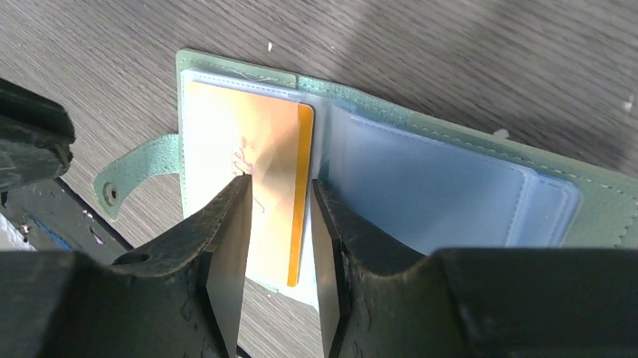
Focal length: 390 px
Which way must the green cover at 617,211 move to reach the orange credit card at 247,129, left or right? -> Left
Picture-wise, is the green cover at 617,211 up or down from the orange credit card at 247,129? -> Down
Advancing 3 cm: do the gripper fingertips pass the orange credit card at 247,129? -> Yes
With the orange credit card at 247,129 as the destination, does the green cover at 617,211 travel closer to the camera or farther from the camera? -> Farther
